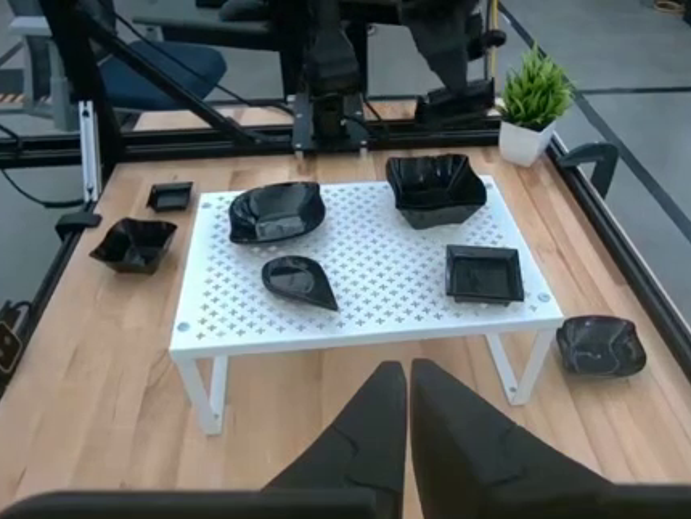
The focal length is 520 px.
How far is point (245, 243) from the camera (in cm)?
48.8
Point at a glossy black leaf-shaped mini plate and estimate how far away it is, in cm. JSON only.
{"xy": [275, 211], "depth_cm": 48.0}
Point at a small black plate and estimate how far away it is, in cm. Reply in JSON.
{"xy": [482, 267], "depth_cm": 44.4}
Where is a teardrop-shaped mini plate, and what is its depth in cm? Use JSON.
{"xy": [293, 273], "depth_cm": 43.2}
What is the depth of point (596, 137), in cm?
261.2
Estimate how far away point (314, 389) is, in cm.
53.5
